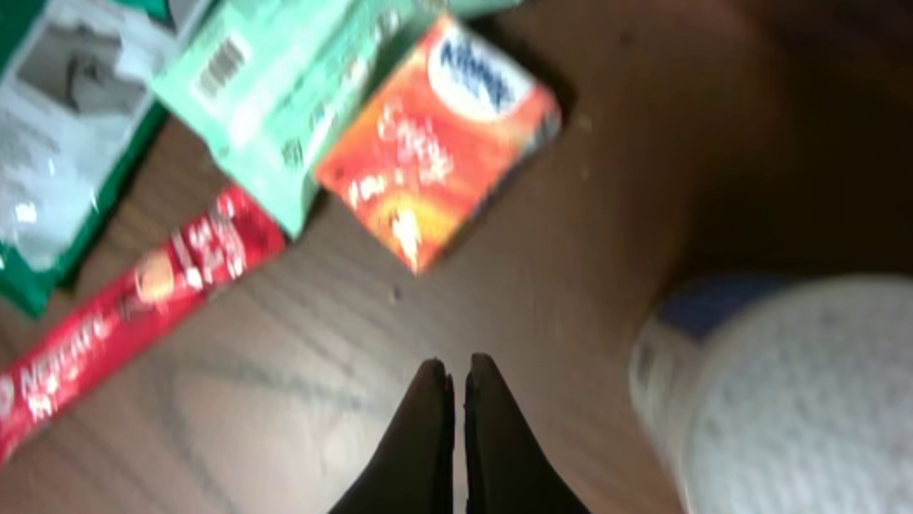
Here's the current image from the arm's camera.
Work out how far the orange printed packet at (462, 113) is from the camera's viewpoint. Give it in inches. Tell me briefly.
The camera sees the orange printed packet at (462, 113) at a depth of 7.3 in.
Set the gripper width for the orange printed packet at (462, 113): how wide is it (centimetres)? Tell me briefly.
The width across the orange printed packet at (462, 113) works out to 5.1 cm.
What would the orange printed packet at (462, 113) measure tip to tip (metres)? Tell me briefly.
Lengthwise, the orange printed packet at (462, 113) comes in at around 0.073 m.
